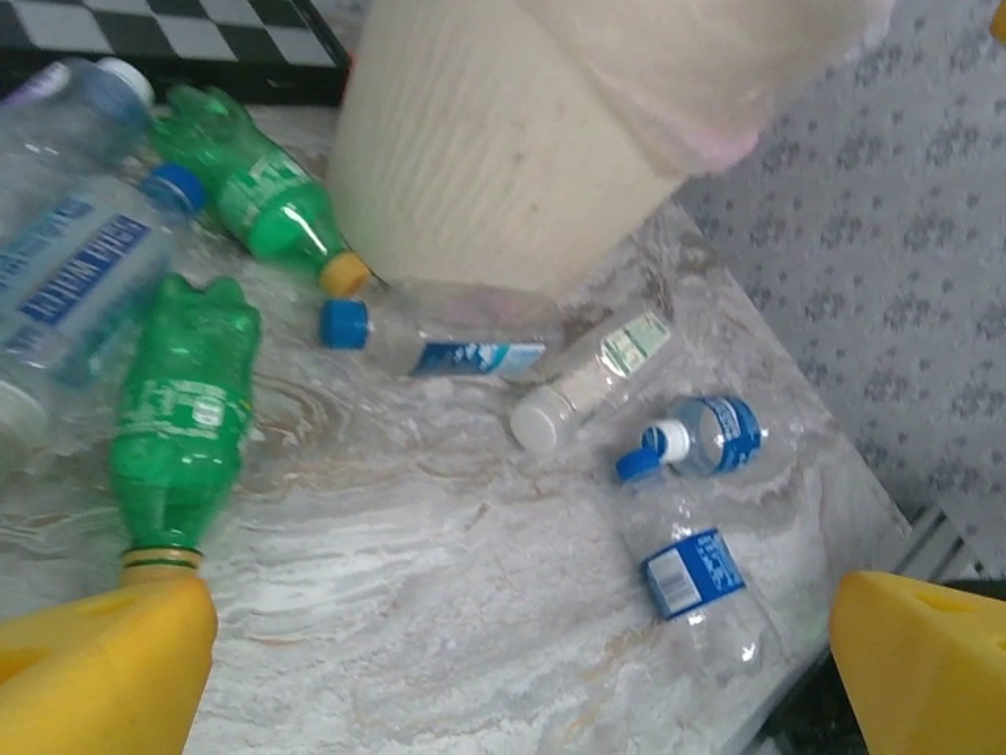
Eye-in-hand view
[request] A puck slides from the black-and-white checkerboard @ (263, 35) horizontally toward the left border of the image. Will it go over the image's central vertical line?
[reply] No
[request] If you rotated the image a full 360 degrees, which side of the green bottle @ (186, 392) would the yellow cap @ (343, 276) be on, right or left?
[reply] Right
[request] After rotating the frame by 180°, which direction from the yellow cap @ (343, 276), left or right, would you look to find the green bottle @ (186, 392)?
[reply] Right
